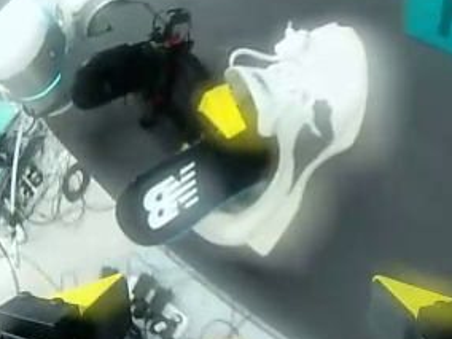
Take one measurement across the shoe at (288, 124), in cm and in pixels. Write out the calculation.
Actual span ≈ 25.4 cm
Opposite edges: (262, 255), (307, 32)
Apparent span = √((307 - 262)² + (255 - 32)²) = 227 px
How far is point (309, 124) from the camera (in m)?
0.32
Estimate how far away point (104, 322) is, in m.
0.08
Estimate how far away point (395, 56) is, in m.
0.39
